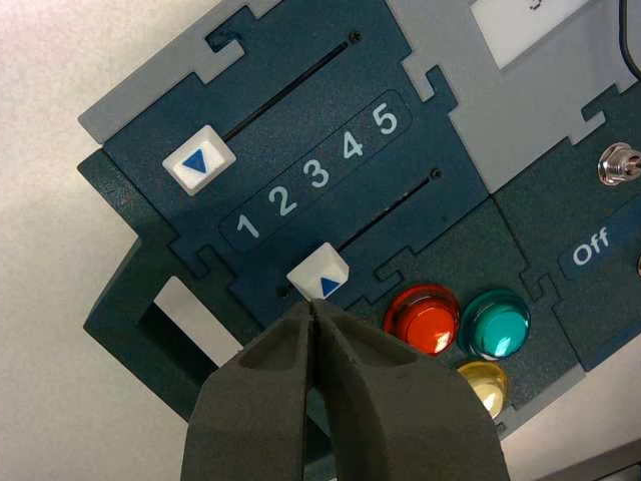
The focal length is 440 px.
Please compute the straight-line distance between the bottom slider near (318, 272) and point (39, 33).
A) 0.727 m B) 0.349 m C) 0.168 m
C
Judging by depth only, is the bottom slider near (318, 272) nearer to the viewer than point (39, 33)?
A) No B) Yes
B
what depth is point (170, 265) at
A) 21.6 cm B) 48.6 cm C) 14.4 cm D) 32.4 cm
C
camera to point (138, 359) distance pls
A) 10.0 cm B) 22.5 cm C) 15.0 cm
C
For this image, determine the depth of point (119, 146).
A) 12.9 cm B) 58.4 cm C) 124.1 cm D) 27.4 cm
A
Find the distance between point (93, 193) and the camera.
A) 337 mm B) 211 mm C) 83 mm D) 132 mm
B
